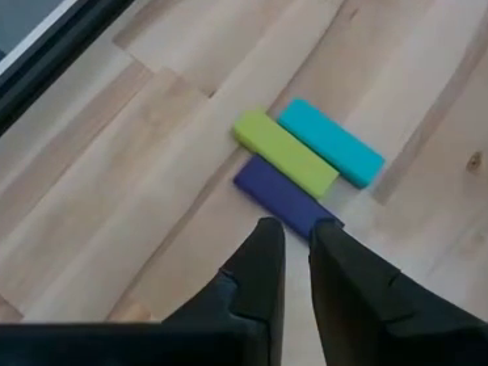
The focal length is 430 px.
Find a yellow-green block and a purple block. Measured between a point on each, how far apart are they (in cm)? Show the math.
Yellow-green block: at (263, 137), depth ≈ 28.8 cm
Purple block: at (263, 183), depth ≈ 28.1 cm
Gap across the image ≈ 3.1 cm
Depth gap = 28.8 − 28.1 = 0.7 cm
Straight-line distance = √(gap across the image² + depth gap²) = √(3.1² + 0.7²) = 3.2 cm
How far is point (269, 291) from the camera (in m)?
0.067
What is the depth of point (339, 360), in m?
0.078
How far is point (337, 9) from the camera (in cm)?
33.2
